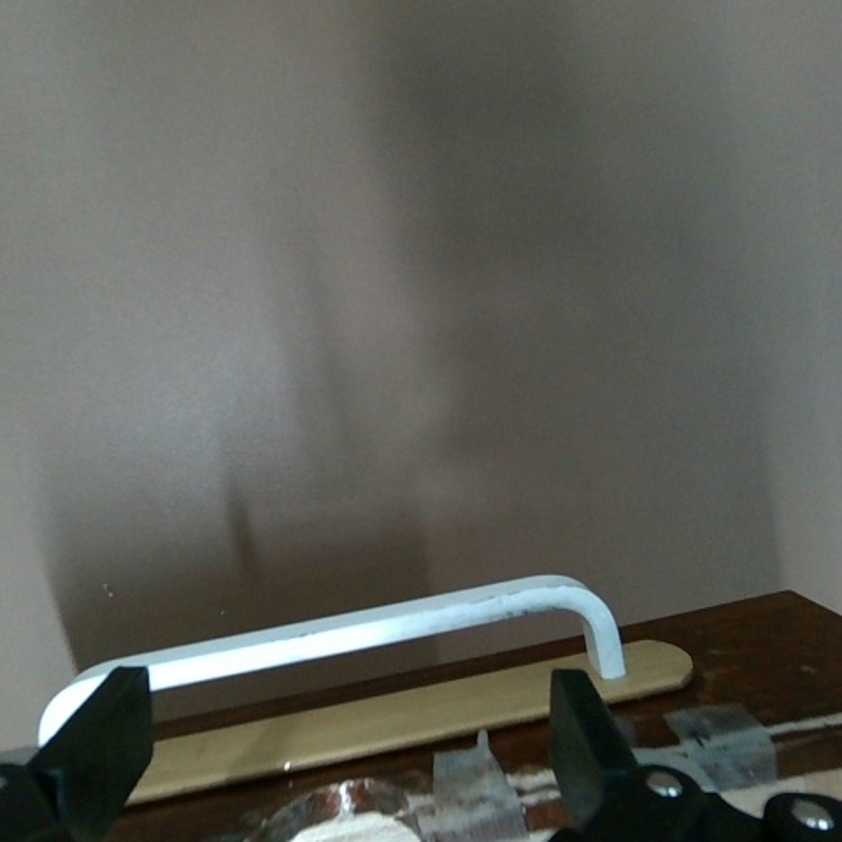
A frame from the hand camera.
the handle near [355, 630] fingertip range (mm): 28
